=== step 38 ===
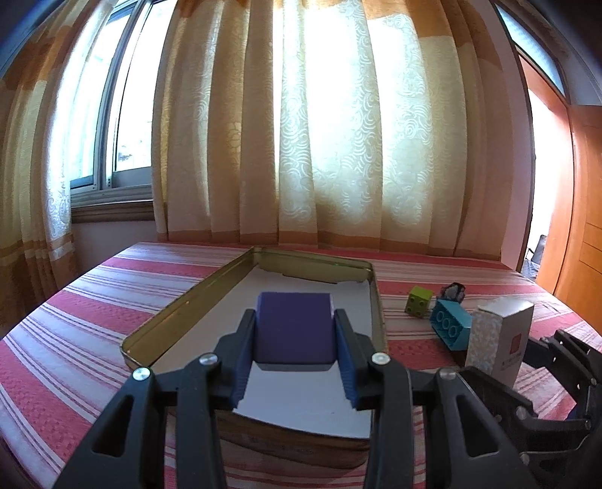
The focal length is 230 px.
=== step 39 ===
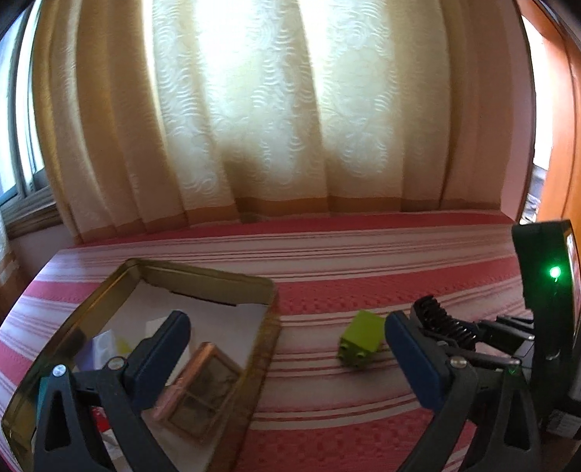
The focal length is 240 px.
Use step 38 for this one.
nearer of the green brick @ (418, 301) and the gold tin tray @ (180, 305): the gold tin tray
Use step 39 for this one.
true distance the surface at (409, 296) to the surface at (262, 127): 31.4 centimeters
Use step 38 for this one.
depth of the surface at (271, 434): 9.7 centimeters
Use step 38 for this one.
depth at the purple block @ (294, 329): 10.4 centimeters
